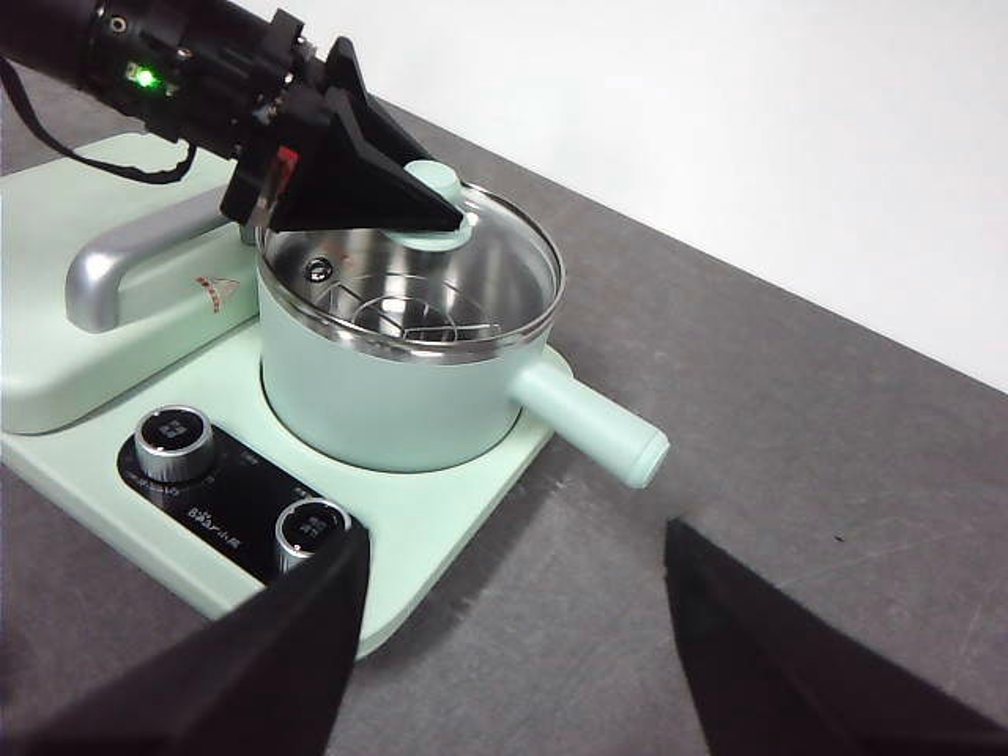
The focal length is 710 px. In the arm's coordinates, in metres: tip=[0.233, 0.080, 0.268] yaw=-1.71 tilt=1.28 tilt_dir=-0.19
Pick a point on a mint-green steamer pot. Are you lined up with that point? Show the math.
Mint-green steamer pot: at (403, 342)
Going straight down, the gripper lands: below the image
Error right in the image ≈ -0.034 m
Error up in the image ≈ 0.176 m
Image right, in the arm's axes = (cos(yaw), sin(yaw)) = (cos(-1.71), sin(-1.71)) = (-0.139, -0.990)
Image up, in the arm's axes = (-sin(yaw), cos(yaw)) = (0.990, -0.139)
Move = error right · image right + error up · image up = -0.034 · (-0.139, -0.990) + 0.176 · (0.990, -0.139) = (0.179, 0.009) m
New position = tip + move = (0.233, 0.080) + (0.179, 0.009) = (0.412, 0.089) m
Distance to move = √(0.179² + 0.009²) = 0.179 m
Lined up (within 0.02 m)? 0.179 ≥ 0.02, so no
